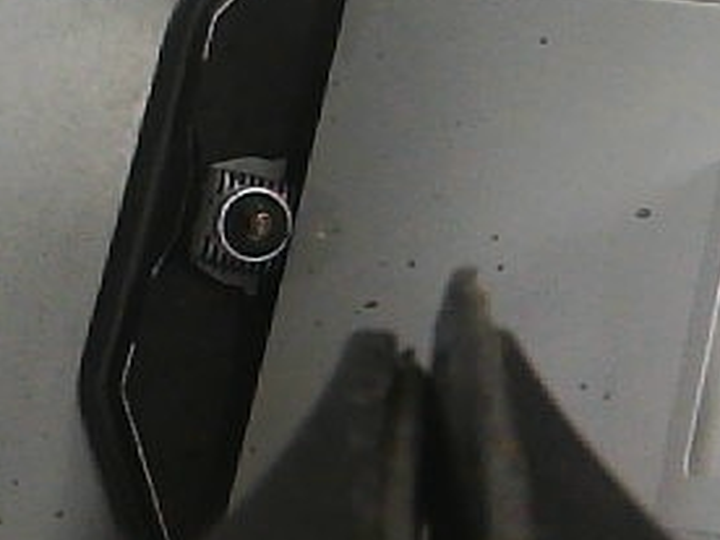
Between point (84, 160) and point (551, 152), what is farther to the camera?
point (84, 160)

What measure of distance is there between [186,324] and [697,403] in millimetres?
469

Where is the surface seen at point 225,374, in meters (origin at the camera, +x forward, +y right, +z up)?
(0.912, -0.093, -0.072)

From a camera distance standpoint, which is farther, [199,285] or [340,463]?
[199,285]

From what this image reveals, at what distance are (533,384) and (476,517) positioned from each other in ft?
0.058

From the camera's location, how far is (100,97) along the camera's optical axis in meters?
0.985

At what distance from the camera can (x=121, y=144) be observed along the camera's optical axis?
0.994m

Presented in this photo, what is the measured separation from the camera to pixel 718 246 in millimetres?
532

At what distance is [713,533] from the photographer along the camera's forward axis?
19.17 inches

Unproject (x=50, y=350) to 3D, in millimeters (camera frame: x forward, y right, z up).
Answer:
(994, -232, -59)

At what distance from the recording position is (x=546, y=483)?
0.095 meters

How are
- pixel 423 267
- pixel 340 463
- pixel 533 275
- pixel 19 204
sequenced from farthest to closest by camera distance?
pixel 19 204 > pixel 423 267 > pixel 533 275 > pixel 340 463

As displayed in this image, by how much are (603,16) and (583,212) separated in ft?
0.332

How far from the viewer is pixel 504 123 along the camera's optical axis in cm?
68.5

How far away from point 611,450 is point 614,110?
161 mm

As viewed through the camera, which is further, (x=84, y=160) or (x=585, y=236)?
(x=84, y=160)

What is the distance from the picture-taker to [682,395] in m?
0.539

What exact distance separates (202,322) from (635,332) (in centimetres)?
40.9

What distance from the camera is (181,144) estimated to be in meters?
0.920

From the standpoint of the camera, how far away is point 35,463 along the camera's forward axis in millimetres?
1000

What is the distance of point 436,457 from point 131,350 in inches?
32.47

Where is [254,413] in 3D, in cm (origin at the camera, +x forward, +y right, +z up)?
(86.0, -6.9, -9.3)

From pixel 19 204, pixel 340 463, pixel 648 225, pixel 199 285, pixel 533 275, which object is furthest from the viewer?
pixel 19 204
